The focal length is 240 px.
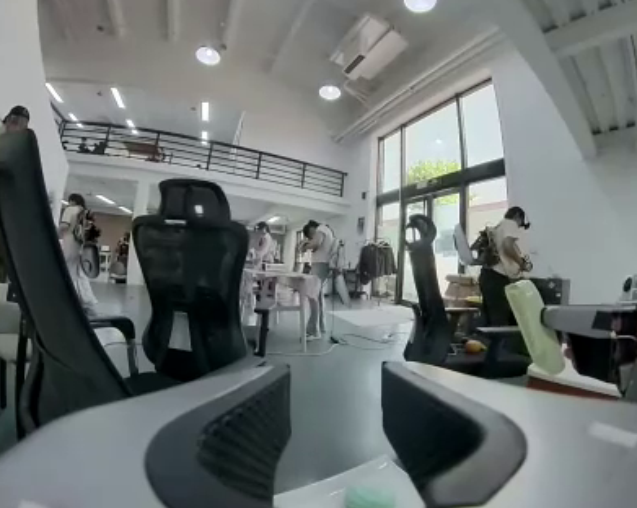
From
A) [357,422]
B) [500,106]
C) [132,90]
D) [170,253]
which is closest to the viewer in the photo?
[170,253]

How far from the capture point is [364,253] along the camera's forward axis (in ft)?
18.766

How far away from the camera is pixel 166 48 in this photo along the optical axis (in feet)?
14.378

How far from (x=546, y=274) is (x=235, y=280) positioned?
359.8 centimetres

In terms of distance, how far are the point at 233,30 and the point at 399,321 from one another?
7.012 meters

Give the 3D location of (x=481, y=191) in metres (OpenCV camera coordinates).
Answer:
(2.910, -1.126, 3.784)

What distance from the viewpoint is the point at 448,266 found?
4360 mm

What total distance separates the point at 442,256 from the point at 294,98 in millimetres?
5697

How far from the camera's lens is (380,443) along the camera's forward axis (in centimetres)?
103.3

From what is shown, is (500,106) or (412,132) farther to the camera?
(412,132)

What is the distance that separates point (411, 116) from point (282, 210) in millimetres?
4171

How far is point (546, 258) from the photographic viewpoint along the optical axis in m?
2.456

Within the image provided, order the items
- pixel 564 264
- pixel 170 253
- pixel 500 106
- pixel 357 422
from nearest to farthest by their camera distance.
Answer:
1. pixel 170 253
2. pixel 357 422
3. pixel 564 264
4. pixel 500 106

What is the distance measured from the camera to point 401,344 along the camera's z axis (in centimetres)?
262.8

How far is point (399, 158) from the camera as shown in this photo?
5.691 metres

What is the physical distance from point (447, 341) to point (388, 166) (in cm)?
586.7

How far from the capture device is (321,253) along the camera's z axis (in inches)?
109.29

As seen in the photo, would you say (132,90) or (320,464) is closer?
(320,464)

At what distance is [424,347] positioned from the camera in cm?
106.7

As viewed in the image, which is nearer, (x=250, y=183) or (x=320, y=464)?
(x=320, y=464)

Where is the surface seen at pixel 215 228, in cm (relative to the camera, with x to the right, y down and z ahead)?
(-37.2, -9.0, 86.2)

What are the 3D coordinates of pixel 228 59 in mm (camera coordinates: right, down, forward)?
(-2374, -4931, 5127)

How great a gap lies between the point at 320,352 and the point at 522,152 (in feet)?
12.811
